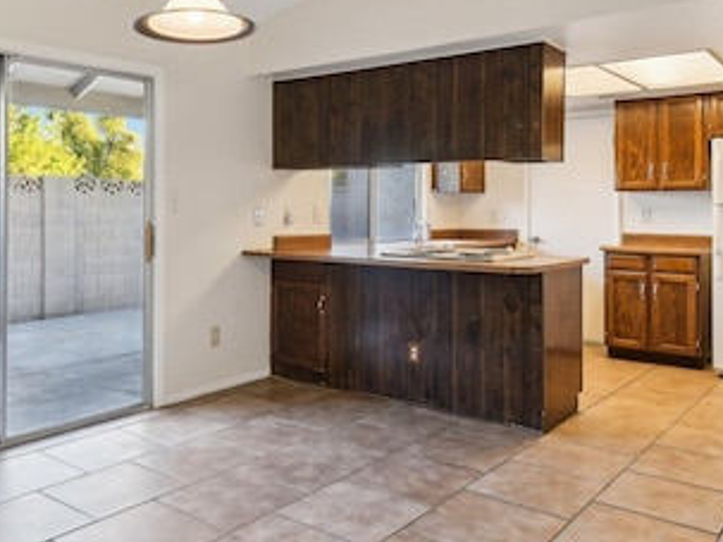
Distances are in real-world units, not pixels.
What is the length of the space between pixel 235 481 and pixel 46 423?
1.37m

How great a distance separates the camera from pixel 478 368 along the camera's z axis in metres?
4.27

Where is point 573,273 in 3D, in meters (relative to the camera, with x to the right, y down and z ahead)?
(1.31, -0.01, 4.45)

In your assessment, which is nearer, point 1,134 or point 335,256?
point 1,134

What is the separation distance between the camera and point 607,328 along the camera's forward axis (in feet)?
19.9

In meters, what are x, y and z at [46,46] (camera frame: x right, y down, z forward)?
(-1.74, -1.23, 3.58)

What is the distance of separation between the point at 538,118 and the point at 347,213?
2.44 metres

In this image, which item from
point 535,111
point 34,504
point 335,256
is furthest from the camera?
point 335,256

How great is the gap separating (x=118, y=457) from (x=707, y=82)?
15.5 feet

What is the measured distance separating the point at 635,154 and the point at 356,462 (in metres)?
3.79

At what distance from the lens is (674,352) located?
5718 millimetres

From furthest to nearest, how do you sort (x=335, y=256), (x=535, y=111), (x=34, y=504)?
(x=335, y=256), (x=535, y=111), (x=34, y=504)

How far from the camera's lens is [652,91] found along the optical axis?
5.54m

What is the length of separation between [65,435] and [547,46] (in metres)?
3.48

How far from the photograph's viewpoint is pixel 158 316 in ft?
14.4

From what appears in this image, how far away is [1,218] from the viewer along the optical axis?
11.6 ft

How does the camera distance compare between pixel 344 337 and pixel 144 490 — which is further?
pixel 344 337

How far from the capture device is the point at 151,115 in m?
4.22

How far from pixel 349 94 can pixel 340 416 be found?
6.94ft

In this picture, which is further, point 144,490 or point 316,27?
point 316,27

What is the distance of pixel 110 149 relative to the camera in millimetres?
4041

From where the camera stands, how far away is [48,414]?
4.00m

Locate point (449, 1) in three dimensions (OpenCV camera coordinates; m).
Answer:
(0.50, -1.54, 3.82)
